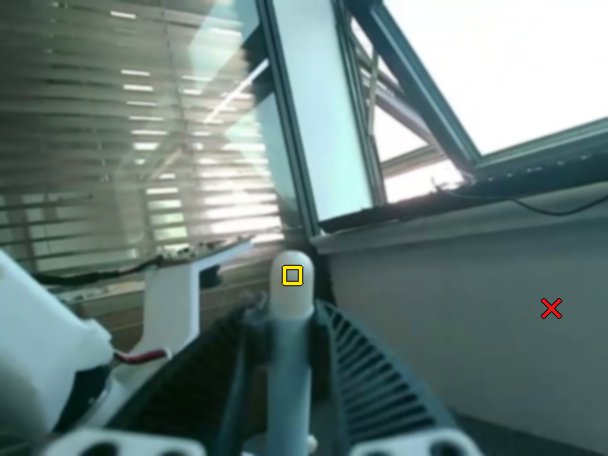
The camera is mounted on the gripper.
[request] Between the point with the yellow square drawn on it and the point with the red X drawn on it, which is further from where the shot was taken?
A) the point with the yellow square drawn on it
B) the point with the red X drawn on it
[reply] B
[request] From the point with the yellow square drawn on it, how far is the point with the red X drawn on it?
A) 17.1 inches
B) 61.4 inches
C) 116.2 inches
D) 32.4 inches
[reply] A
